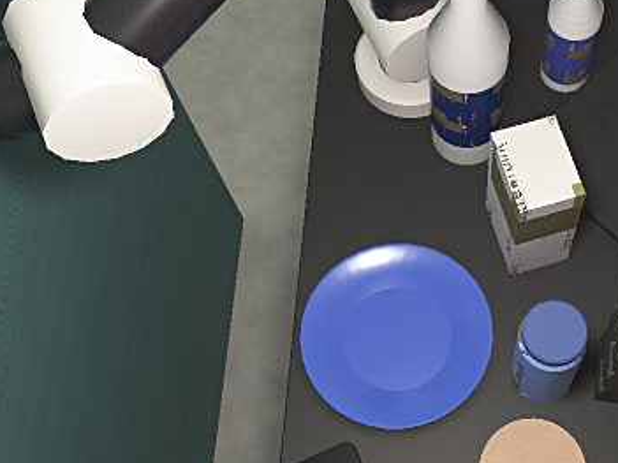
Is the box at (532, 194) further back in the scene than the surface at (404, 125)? Nope.
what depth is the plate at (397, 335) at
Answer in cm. 95.6
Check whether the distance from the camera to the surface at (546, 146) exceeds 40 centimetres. Yep.
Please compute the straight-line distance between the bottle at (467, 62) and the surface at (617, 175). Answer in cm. 24.5
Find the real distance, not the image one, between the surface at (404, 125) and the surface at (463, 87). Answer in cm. 18.0
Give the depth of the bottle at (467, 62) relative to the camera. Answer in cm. 84.3
